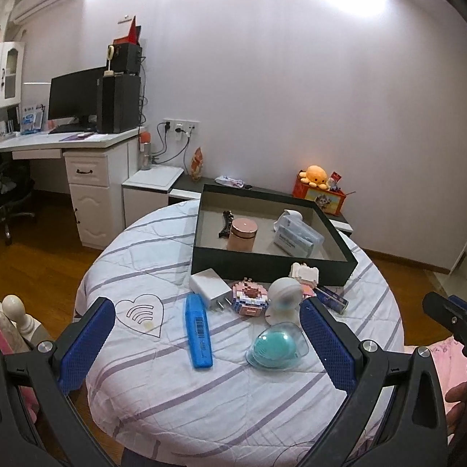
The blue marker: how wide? The physical width of the blue marker comes out to 2.6 centimetres.
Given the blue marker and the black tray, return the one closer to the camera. Depth-wise, of the blue marker and the black tray, the nearer is the blue marker.
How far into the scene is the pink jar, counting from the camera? The range from the camera to the pink jar is 35.4 centimetres.
